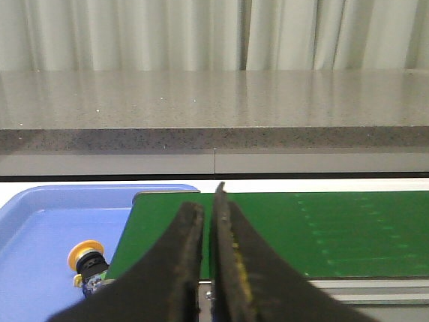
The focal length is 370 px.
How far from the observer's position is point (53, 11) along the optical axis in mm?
1079

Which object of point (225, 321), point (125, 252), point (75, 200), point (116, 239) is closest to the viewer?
point (225, 321)

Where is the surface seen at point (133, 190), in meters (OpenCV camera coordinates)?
(-0.119, 0.044, 0.543)

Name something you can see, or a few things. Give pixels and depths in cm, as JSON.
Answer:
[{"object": "single blue plastic tray", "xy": [22, 277], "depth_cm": 41.0}]

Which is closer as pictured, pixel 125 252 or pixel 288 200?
pixel 125 252

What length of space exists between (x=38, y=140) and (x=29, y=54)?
662 millimetres

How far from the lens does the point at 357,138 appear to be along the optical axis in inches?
24.25

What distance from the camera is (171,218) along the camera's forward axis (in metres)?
0.398

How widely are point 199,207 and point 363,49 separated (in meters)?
1.250

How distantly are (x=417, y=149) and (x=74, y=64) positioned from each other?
990 millimetres

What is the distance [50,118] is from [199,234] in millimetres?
635

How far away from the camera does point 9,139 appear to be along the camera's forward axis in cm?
61.0

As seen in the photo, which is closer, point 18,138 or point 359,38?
point 18,138

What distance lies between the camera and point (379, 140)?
618mm

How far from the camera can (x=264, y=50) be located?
3.845ft

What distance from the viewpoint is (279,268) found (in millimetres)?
77

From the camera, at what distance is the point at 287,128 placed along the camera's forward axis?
0.608 metres

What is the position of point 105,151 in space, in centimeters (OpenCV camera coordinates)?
(-18.4, -1.5, 62.3)
